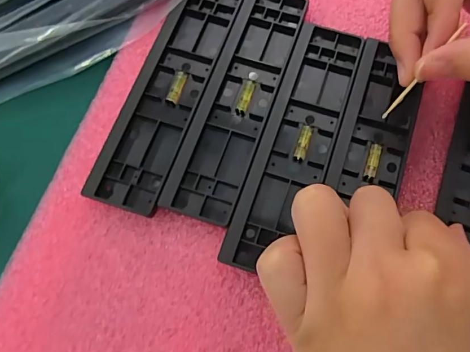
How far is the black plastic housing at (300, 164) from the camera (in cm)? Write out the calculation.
Opposite edges: (339, 32), (249, 272)
Real size ≈ 15.4 cm
Apparent size = √((339 - 249)² + (272 - 32)²) = 256 px
Focal length ≈ 420 px
Depth = focal length × real size / apparent size = 420 × 15.4 / 256 = 25.3 cm
